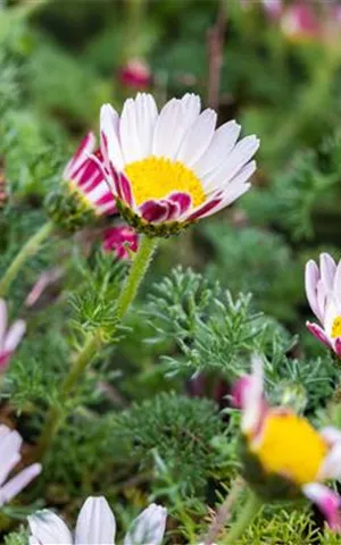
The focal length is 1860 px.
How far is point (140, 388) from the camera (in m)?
0.56
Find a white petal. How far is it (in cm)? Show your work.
Position in the image: (111, 136)
Edges: (106, 105), (117, 169)
Apparent size = sqrt((117 - 106)**2 + (169 - 105)**2) = 65 px
Physical size ~ 1.6 cm
Depth = focal length * physical size / apparent size = 1860 * 1.6 / 65 = 45.8 cm
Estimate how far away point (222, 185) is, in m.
0.45
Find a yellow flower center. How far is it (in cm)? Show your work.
Position in the image: (163, 179)
Edges: (125, 173), (202, 189)
Apparent size = sqrt((202 - 125)**2 + (189 - 173)**2) = 79 px
Physical size ~ 1.9 cm
Depth = focal length * physical size / apparent size = 1860 * 1.9 / 79 = 44.7 cm
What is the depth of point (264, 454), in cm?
38.0
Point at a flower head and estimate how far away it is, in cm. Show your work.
Position in the image: (173, 162)
Edges: (101, 148), (249, 177)
Apparent size = sqrt((249 - 101)**2 + (177 - 148)**2) = 151 px
Physical size ~ 3.7 cm
Depth = focal length * physical size / apparent size = 1860 * 3.7 / 151 = 45.6 cm
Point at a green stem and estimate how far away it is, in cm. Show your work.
Position in the image: (96, 343)
Edges: (34, 457), (155, 239)
Apparent size = sqrt((155 - 34)**2 + (457 - 239)**2) = 249 px
Physical size ~ 6.3 cm
Depth = focal length * physical size / apparent size = 1860 * 6.3 / 249 = 47.1 cm
